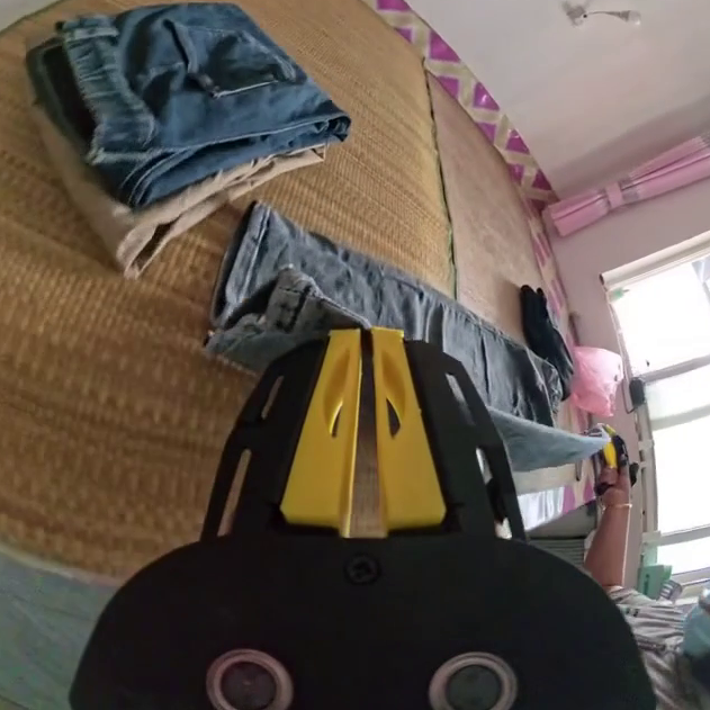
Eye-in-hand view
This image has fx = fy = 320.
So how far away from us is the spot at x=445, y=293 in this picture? 35.0 in from the camera.
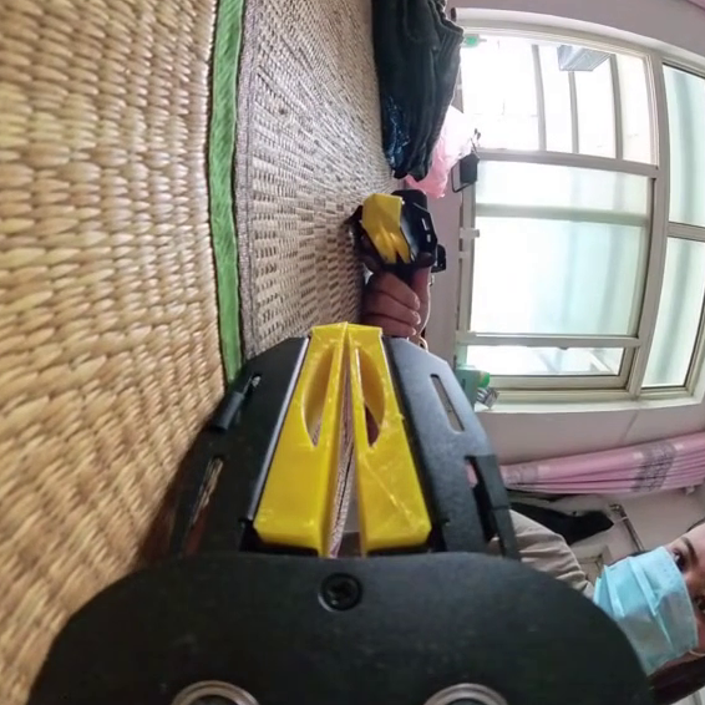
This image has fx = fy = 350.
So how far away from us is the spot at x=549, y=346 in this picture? 104.1 in from the camera.
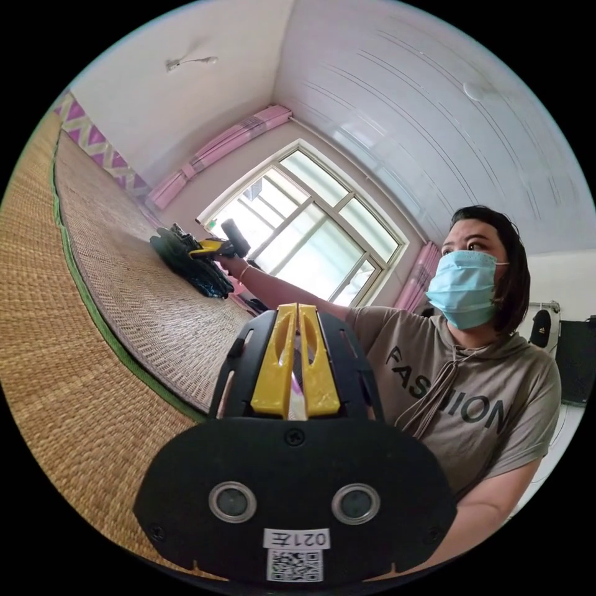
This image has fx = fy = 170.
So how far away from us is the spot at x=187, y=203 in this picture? 86.6 in from the camera.
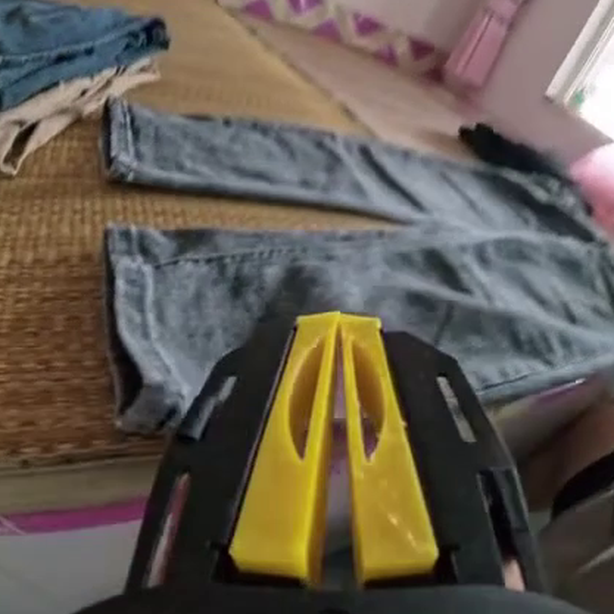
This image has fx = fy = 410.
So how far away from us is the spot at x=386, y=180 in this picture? 32.3 in from the camera.
